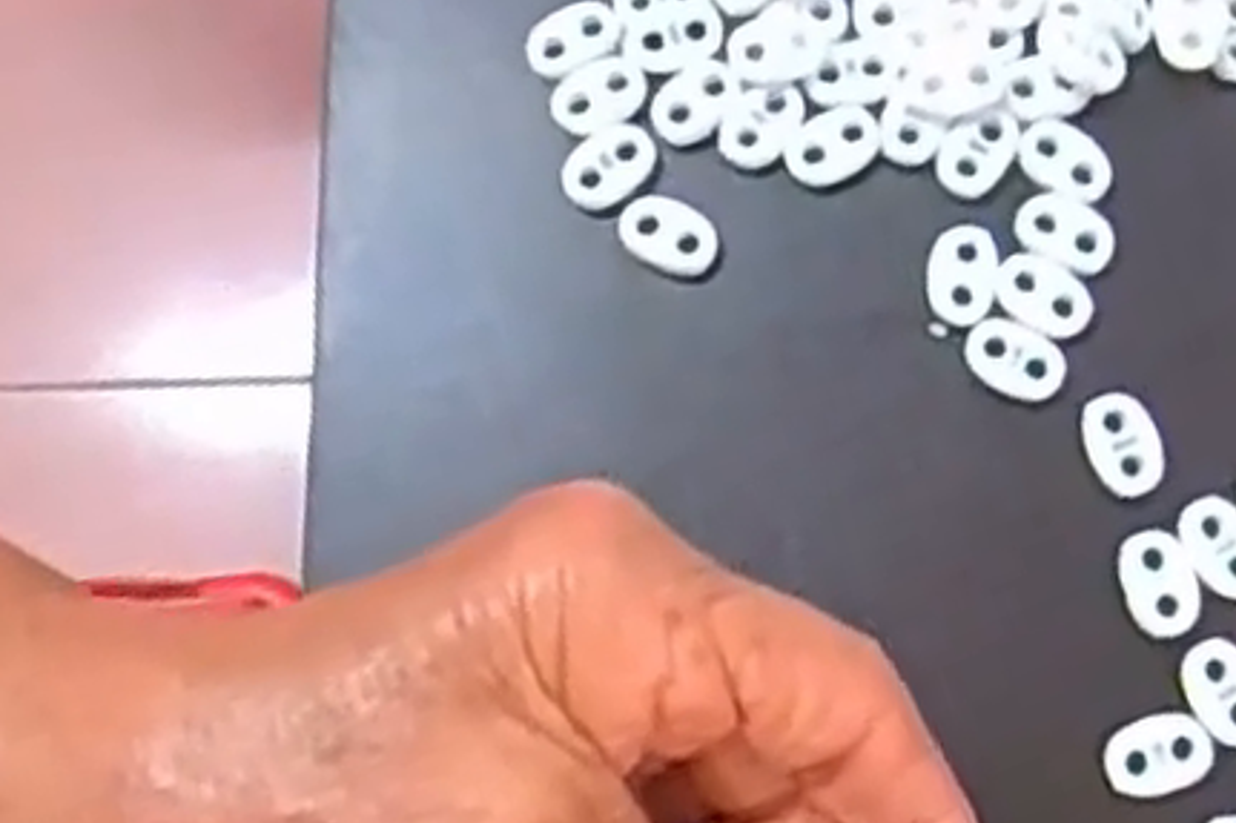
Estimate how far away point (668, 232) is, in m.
0.395
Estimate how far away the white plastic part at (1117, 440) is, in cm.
38.5
